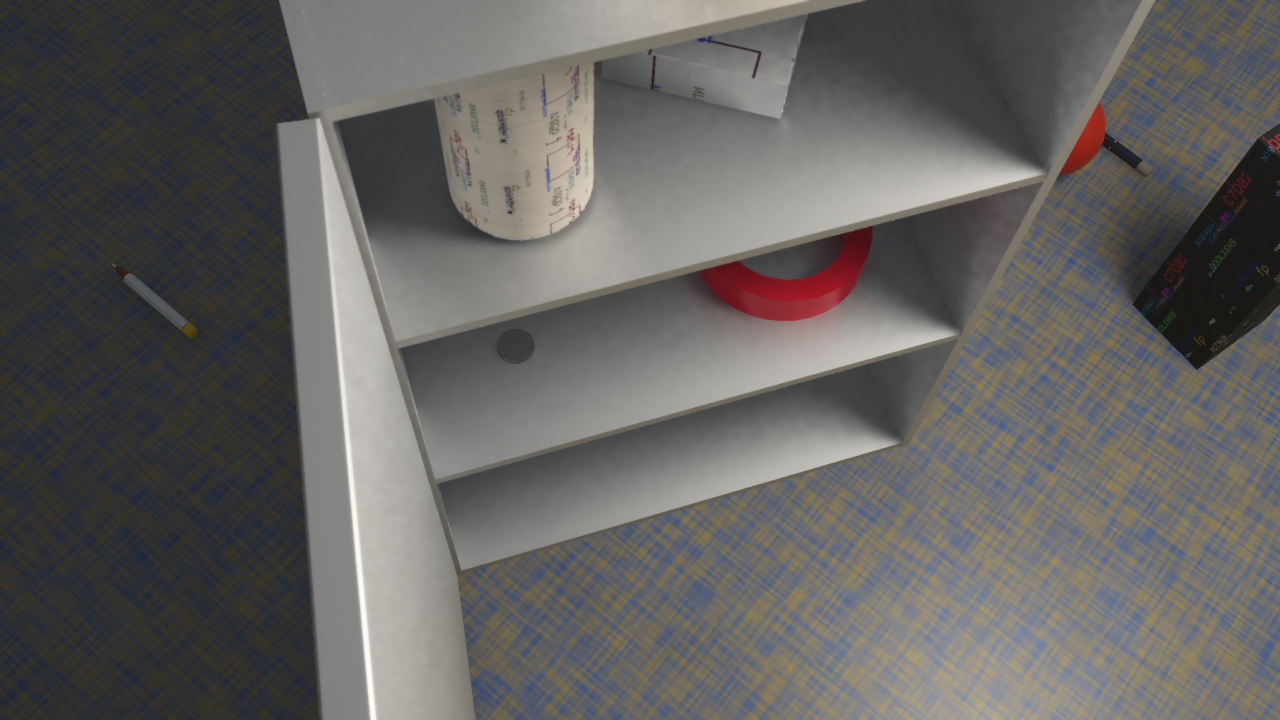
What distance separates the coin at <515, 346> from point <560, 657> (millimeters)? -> 218 mm
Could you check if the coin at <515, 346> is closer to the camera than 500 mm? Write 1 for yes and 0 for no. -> 0
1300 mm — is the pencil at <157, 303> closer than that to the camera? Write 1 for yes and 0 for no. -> 1
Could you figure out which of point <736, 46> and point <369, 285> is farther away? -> point <736, 46>
